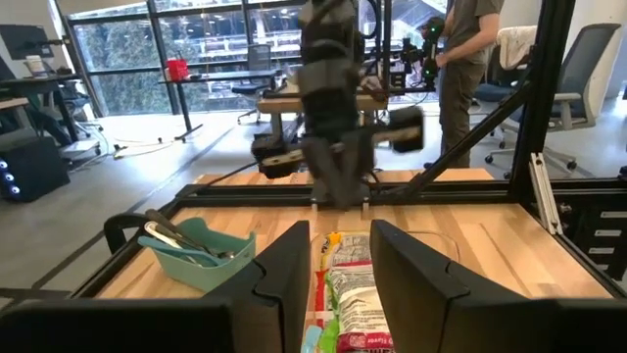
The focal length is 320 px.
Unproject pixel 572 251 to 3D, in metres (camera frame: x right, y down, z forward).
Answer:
(0.400, 0.112, 0.488)

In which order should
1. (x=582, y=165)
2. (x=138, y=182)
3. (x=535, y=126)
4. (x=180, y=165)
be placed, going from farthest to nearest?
(x=180, y=165), (x=138, y=182), (x=582, y=165), (x=535, y=126)

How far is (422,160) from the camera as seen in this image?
2.890m

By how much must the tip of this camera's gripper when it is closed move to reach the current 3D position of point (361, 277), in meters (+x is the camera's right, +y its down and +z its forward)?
(0.034, 0.076, 0.198)

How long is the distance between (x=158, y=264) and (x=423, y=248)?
55.7 centimetres

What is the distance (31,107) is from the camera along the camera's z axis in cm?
337.9

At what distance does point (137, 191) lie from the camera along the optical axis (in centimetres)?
288.5

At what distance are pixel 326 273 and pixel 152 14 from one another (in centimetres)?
521.4

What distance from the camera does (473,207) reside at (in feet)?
2.074

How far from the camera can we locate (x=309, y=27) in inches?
12.95

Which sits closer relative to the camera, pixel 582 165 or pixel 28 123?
pixel 582 165

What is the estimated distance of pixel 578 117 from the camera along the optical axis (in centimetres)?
227.9

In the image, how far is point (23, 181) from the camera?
281.1cm

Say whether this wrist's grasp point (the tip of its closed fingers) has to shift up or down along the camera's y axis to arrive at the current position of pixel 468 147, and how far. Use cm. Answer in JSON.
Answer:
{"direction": "up", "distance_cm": 8.1}

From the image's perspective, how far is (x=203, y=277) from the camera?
1.435 feet

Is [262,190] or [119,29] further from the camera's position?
[119,29]

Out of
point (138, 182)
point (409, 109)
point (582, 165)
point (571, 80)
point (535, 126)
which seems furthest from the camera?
point (138, 182)

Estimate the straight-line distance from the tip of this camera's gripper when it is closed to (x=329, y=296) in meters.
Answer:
0.259

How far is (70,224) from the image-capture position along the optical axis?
2431 mm

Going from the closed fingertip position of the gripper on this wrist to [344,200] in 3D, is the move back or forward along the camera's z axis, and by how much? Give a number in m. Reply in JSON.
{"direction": "forward", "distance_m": 0.193}

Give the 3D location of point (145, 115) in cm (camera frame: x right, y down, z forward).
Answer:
(-263.5, -99.9, 488.7)

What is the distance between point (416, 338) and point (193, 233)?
1.715 ft

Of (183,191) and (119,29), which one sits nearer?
(183,191)

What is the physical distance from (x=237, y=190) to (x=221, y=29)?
431.5cm

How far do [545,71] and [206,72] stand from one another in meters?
4.667

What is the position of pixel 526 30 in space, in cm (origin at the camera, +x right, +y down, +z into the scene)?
(194.1, -136.7, 288.3)

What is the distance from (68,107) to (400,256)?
17.662ft
